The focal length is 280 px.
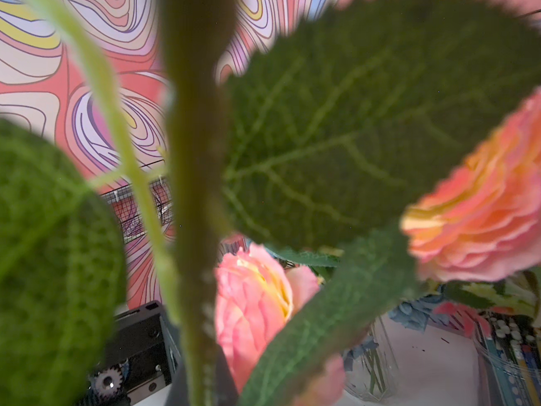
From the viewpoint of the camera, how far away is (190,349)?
0.231 feet

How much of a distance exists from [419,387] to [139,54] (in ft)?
3.275

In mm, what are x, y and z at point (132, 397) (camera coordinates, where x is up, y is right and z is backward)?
(-141, -107, -199)

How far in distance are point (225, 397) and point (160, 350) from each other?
17.5 centimetres

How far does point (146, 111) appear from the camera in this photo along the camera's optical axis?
0.828m

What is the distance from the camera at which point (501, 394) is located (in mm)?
426

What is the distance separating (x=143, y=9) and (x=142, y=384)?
3.086 ft

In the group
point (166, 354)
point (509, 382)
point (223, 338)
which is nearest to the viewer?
point (223, 338)

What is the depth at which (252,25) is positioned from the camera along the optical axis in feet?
2.515

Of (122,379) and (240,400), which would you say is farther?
(122,379)

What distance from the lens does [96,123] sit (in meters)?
0.713

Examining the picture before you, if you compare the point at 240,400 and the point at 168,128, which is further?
the point at 240,400

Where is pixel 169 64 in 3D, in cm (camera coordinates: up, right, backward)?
(2.4, -1.9, -4.9)

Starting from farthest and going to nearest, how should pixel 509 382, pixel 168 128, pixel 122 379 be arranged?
pixel 509 382
pixel 122 379
pixel 168 128

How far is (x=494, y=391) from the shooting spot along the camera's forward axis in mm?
431

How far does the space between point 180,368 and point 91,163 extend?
0.812 metres

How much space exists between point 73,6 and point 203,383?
916mm

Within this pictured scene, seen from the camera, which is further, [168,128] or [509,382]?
[509,382]

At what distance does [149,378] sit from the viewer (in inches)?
8.29

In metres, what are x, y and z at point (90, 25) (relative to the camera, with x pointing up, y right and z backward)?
(0.459, -0.491, -0.674)

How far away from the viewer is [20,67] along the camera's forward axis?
0.562m

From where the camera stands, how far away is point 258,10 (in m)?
0.742

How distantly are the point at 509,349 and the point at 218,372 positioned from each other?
44.4cm
